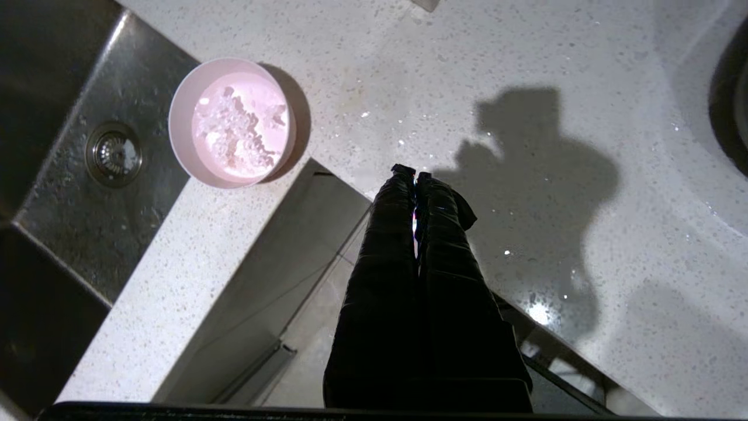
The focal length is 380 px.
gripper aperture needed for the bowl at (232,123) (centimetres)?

Something like 11.9 centimetres.

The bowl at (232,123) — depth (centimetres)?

Maybe 37.3 centimetres.

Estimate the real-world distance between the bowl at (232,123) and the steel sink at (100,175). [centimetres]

47.2 centimetres

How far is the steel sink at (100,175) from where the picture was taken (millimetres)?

Roughly 682 millimetres.

